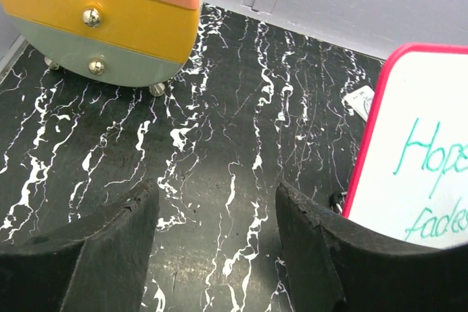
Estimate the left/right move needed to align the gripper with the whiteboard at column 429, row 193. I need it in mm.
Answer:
227mm right.
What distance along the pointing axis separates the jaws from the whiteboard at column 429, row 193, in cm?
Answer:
8.3cm along the approach axis.
